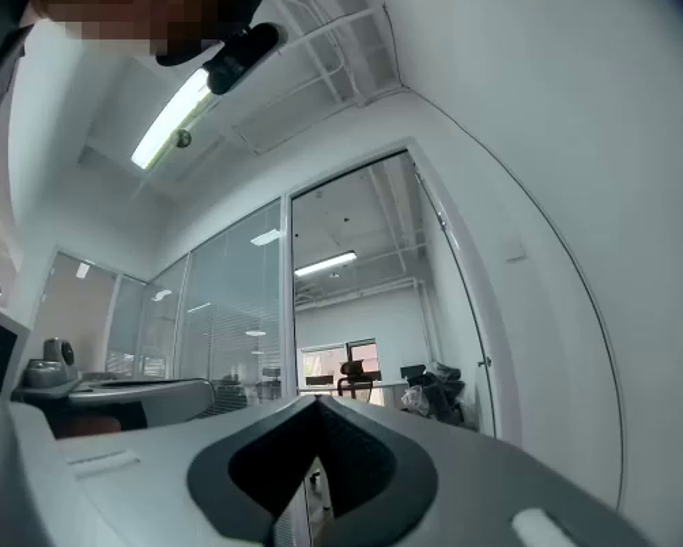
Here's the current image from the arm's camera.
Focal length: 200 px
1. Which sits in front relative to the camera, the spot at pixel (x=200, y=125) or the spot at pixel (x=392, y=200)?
The spot at pixel (x=200, y=125)
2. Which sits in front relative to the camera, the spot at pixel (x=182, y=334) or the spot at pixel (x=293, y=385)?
The spot at pixel (x=293, y=385)
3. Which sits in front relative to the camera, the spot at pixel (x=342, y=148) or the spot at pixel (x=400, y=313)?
The spot at pixel (x=342, y=148)
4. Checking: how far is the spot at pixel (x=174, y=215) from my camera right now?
2.65 m
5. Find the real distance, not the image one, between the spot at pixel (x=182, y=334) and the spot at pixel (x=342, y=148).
2.16 m
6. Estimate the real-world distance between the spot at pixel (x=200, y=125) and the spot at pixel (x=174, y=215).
1.46 m
